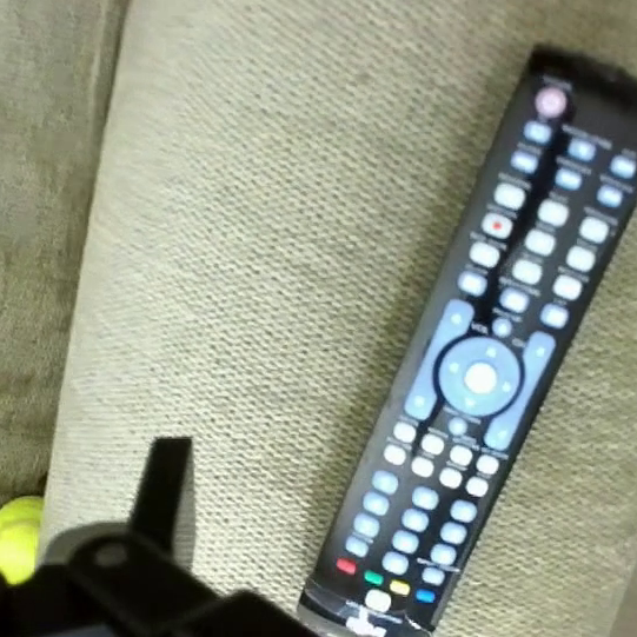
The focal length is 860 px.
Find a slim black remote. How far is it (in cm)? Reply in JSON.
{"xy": [490, 350], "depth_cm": 28.0}
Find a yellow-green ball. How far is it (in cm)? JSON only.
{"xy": [8, 535], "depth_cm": 60.9}
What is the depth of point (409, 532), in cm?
30.1
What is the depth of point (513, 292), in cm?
27.5
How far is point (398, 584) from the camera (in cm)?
30.7
